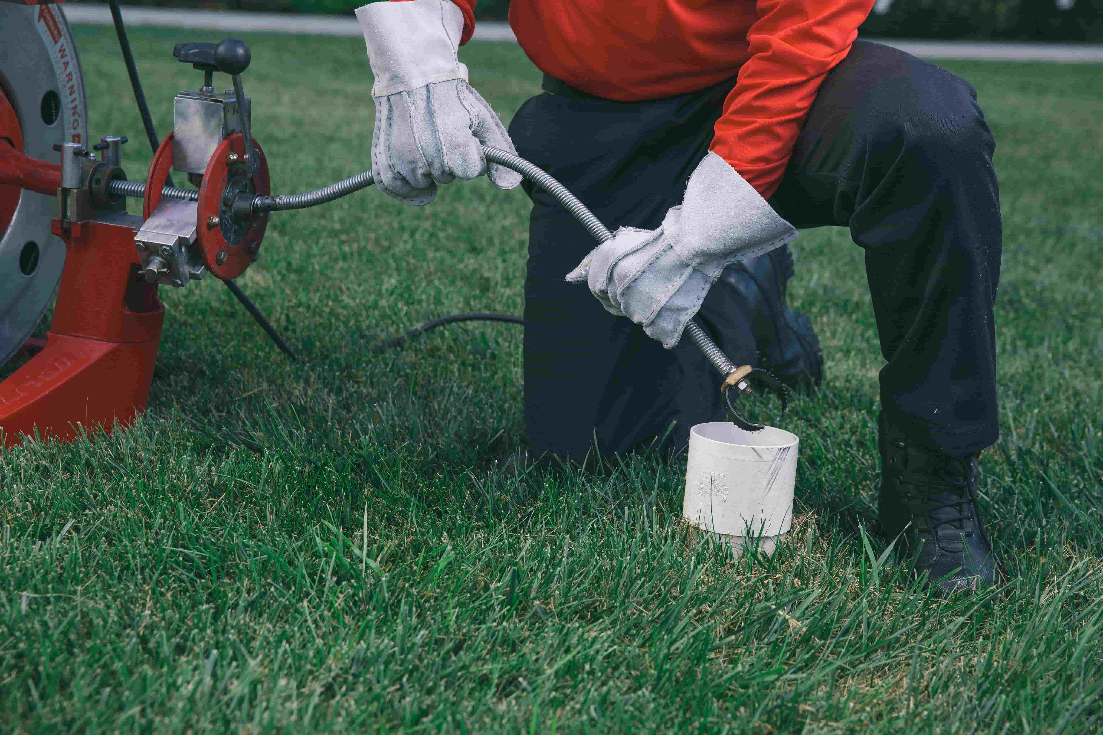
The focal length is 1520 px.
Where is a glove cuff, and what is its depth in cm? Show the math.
Pixel: (722, 219)
Edge pixels: (671, 207), (791, 239)
Apparent size = sqrt((791 - 671)^2 + (239 - 207)^2) = 124 px
Real size: about 13.1 cm
Depth = focal length * real size / apparent size = 1520 * 13.1 / 124 = 160.6 cm
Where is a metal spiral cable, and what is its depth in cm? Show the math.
Pixel: (367, 181)
Edge pixels: (107, 185), (734, 366)
Apparent size = sqrt((734 - 107)^2 + (366 - 185)^2) = 653 px
Real size: about 71.1 cm
Depth = focal length * real size / apparent size = 1520 * 71.1 / 653 = 165.5 cm
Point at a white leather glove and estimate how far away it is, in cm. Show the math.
Pixel: (682, 251)
Edge pixels: (605, 306), (759, 196)
Apparent size = sqrt((759 - 605)^2 + (306 - 196)^2) = 189 px
Real size: about 20.1 cm
Depth = focal length * real size / apparent size = 1520 * 20.1 / 189 = 161.7 cm
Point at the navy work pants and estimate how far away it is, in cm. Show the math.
Pixel: (834, 176)
Edge pixels: (526, 285), (999, 219)
Apparent size = sqrt((999 - 526)^2 + (285 - 219)^2) = 478 px
Real size: about 52.1 cm
Depth = focal length * real size / apparent size = 1520 * 52.1 / 478 = 165.7 cm
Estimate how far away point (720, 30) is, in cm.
177.2
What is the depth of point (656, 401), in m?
1.949
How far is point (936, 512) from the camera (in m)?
1.691
